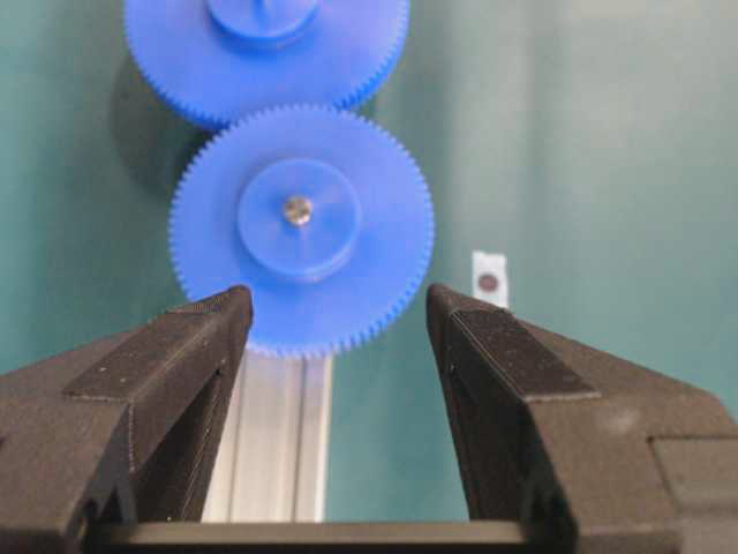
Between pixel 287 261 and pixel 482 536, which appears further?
pixel 287 261

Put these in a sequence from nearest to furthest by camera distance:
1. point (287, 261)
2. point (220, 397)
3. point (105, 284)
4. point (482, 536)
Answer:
point (482, 536) < point (220, 397) < point (287, 261) < point (105, 284)

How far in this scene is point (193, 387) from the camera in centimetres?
12.7

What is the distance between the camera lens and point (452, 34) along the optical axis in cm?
44.5

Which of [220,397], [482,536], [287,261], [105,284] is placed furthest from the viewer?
[105,284]

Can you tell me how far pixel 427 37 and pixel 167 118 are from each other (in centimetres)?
16.3

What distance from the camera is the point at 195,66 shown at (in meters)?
0.38

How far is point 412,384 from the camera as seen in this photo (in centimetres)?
36.6

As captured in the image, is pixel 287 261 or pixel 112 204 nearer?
pixel 287 261

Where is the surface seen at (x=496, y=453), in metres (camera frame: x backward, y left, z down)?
(-0.119, -0.023, 0.029)

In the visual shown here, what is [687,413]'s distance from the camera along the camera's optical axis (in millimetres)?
91

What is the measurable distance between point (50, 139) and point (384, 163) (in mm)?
210

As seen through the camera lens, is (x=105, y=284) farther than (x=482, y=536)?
Yes

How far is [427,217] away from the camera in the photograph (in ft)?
1.09

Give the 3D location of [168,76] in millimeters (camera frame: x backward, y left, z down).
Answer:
(-375, 96, -100)

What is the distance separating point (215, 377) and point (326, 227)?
178mm

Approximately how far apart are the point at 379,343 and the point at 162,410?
10.53 inches

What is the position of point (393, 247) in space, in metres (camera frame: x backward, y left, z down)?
(-0.327, -0.017, -0.011)

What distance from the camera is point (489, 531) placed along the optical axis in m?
0.08

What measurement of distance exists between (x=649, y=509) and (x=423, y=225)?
0.25 m

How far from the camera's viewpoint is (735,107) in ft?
1.39

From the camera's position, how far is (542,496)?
9.1 cm

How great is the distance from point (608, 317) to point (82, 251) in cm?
28.1
